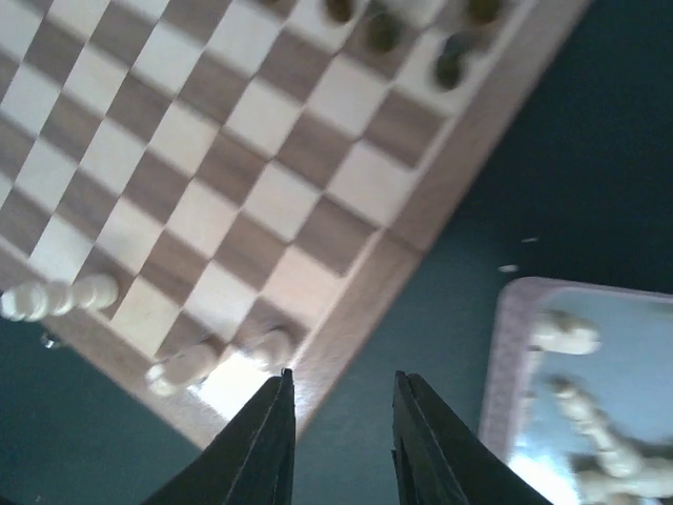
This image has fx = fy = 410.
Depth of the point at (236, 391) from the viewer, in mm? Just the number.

204

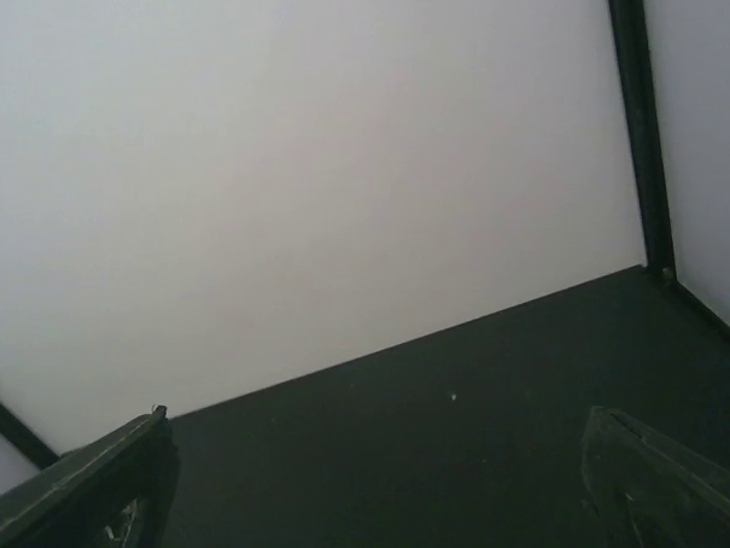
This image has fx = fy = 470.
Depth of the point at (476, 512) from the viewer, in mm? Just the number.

492

